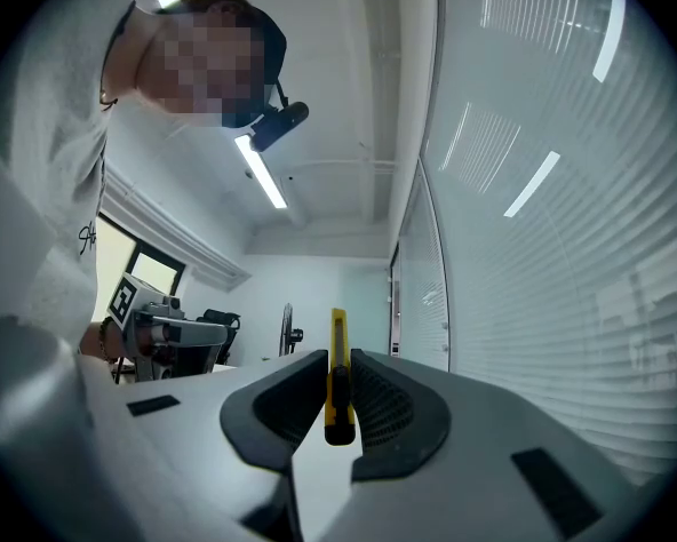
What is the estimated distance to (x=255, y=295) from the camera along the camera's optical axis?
9.951ft

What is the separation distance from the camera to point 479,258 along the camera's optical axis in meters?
0.49

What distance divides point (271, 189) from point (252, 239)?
1797 millimetres

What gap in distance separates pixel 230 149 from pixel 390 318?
3.54 meters

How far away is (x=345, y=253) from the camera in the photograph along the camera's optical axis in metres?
3.12

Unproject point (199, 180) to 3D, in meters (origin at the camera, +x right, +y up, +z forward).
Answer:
(-2.274, 1.459, 2.168)

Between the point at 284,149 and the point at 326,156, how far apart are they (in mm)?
623

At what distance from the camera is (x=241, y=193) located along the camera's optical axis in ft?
9.21

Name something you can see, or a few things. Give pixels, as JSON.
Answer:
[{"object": "slim yellow plastic utility knife", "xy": [336, 343]}]

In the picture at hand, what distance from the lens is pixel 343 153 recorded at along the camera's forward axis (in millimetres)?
2148

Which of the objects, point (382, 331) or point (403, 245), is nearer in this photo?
point (403, 245)

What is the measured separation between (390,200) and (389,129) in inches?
47.26

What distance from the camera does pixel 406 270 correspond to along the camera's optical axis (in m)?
1.64

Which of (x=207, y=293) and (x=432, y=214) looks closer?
(x=432, y=214)

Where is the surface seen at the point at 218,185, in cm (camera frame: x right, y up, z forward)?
(-216.0, 151.5, 255.5)

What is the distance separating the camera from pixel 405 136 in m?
1.44

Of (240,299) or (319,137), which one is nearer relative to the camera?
(319,137)

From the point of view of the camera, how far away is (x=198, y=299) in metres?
2.51
